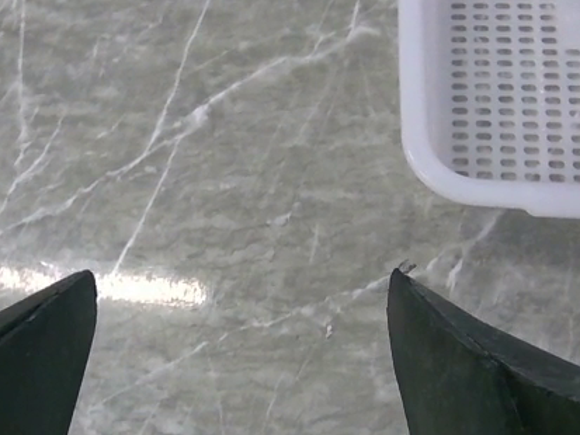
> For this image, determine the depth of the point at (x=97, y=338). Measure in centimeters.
around 38 centimeters
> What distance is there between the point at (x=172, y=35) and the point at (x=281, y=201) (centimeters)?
around 17 centimeters
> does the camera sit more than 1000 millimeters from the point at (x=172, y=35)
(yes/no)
no
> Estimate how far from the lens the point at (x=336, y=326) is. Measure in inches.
around 15 inches
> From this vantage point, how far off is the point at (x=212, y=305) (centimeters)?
around 38 centimeters
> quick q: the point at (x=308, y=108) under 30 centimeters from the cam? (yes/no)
no
